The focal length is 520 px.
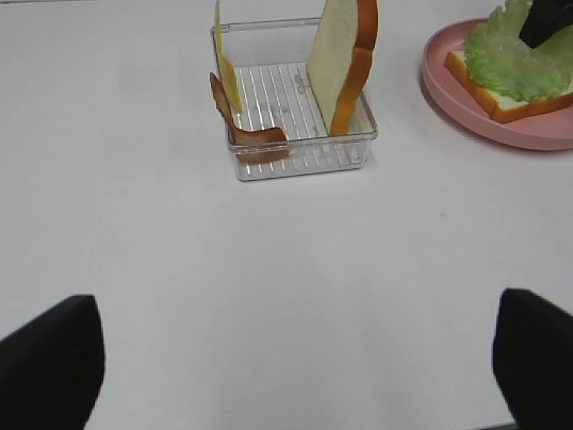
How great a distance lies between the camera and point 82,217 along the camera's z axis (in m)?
0.450

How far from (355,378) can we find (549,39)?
393 millimetres

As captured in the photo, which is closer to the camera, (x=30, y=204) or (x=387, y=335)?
(x=387, y=335)

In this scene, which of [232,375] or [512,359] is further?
[232,375]

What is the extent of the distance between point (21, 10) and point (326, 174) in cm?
44.1

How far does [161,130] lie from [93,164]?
0.238 feet

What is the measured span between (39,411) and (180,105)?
1.559 feet

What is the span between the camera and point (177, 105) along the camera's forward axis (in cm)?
54.3

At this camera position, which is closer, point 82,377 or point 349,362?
point 82,377

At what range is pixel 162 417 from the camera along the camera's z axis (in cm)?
35.2

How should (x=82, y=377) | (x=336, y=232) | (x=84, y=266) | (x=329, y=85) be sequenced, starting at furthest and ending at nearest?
(x=329, y=85), (x=336, y=232), (x=84, y=266), (x=82, y=377)

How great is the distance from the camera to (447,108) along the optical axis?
53.4 cm

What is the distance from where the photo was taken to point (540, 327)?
0.101 metres

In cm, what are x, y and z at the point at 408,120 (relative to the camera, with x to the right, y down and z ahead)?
(12.7, -9.8, 54.2)

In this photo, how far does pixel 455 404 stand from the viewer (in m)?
0.363

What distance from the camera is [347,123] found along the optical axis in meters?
0.506

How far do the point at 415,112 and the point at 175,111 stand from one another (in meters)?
0.252

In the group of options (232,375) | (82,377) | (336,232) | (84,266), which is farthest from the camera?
(336,232)

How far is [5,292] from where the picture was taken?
0.405 meters

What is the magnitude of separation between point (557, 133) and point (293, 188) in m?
0.278

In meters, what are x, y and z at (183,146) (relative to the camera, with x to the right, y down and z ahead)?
(-0.099, -0.066, 0.507)

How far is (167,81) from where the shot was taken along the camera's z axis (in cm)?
56.8

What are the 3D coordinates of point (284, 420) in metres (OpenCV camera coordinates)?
(-0.001, 0.135, 0.353)
